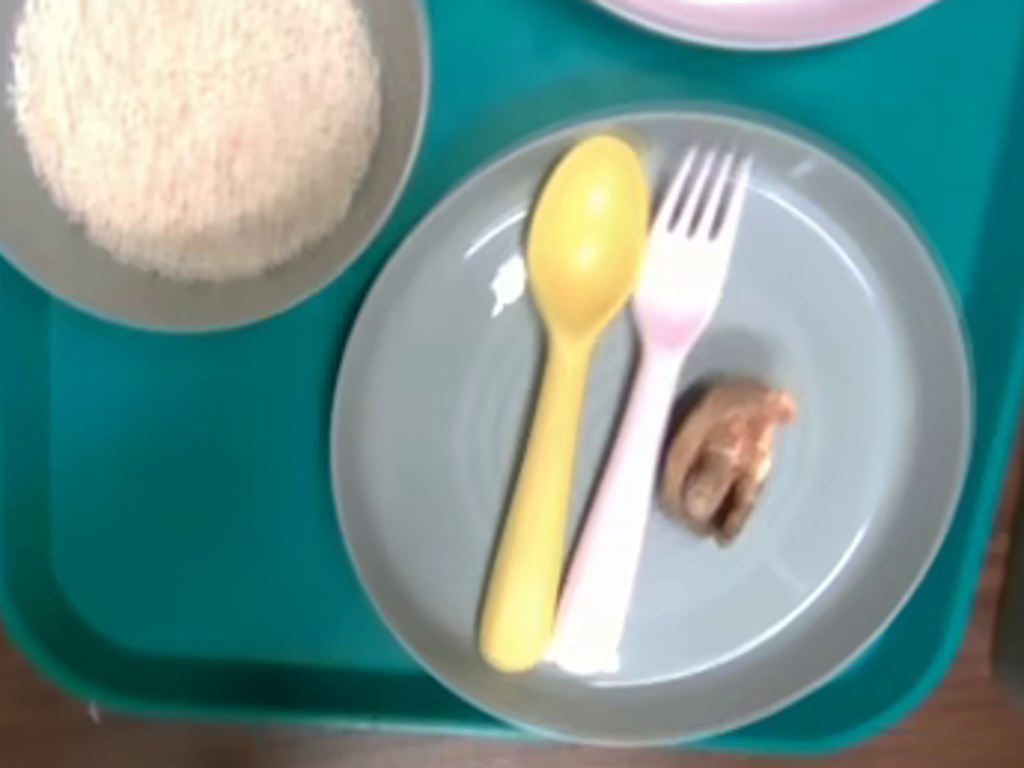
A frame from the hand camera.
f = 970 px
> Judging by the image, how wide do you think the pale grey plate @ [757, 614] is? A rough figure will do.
The estimated width of the pale grey plate @ [757, 614] is 19 centimetres.
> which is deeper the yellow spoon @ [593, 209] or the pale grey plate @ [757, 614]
Comparing the yellow spoon @ [593, 209] with the pale grey plate @ [757, 614], the object at greater depth is the pale grey plate.
